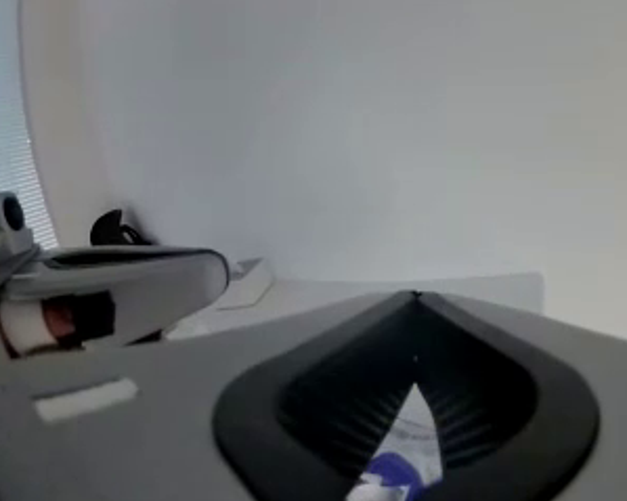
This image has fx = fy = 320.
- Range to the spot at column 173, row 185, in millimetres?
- About 960 millimetres.
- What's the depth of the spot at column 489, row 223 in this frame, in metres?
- About 0.464 metres.
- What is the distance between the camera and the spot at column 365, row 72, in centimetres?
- About 46.0 centimetres.
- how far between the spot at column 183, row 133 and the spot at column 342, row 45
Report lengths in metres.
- About 0.541 metres.
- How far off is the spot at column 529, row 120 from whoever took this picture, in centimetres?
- About 34.4 centimetres.
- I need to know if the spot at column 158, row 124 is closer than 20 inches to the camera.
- Nope.
